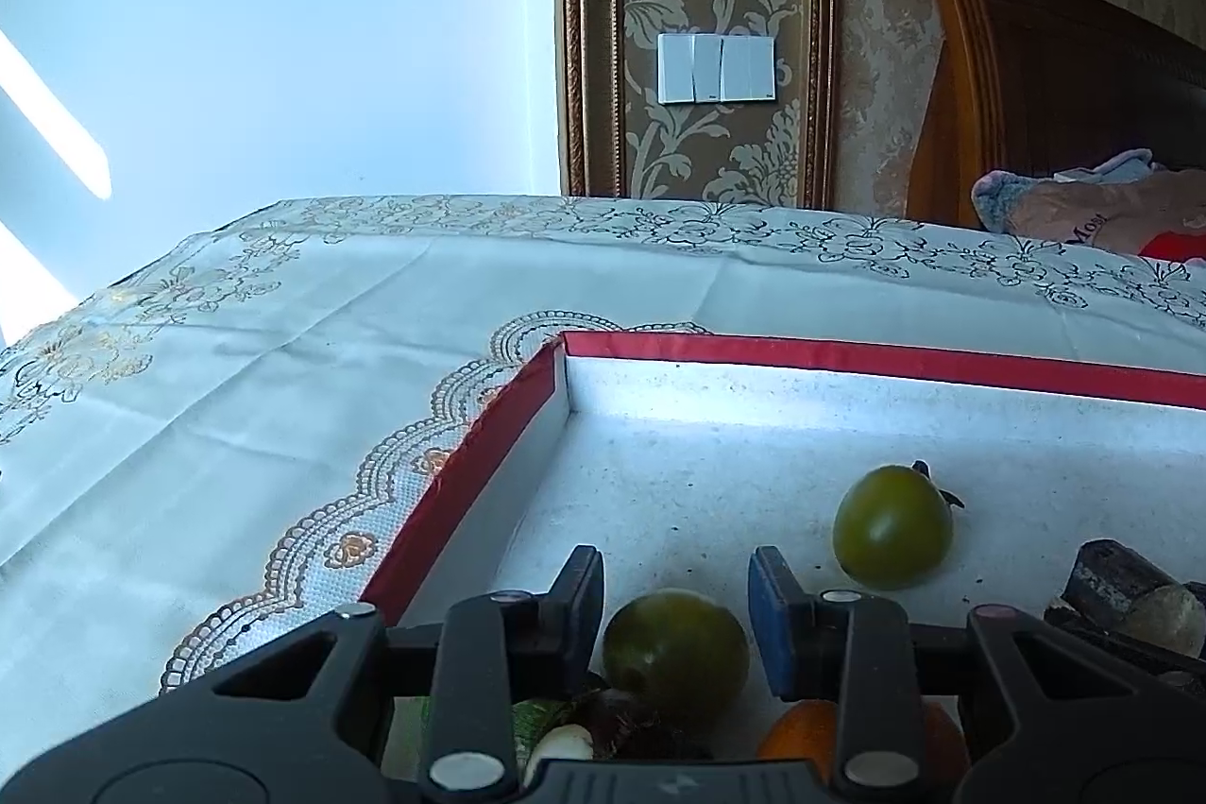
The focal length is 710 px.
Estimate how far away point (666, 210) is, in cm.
55.2
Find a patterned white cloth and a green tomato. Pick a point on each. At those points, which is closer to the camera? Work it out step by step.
Patterned white cloth: pixel (193, 462), depth ≈ 24.3 cm
Green tomato: pixel (896, 525), depth ≈ 18.2 cm
Depths: 18.2 < 24.3
Answer: green tomato
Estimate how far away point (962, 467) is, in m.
0.24
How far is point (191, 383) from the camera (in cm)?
30.1
